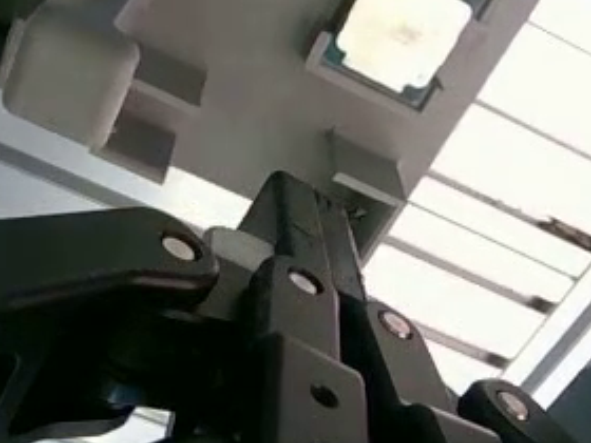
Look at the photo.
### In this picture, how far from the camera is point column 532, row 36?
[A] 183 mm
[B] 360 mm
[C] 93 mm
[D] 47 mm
B

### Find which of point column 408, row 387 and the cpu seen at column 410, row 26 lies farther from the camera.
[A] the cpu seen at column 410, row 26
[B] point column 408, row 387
A

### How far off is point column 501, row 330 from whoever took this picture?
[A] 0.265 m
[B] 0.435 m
B

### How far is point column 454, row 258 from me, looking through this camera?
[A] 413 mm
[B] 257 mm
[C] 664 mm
A

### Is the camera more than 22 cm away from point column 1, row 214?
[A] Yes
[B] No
A

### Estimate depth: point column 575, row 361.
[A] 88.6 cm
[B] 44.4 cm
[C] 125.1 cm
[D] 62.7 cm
B

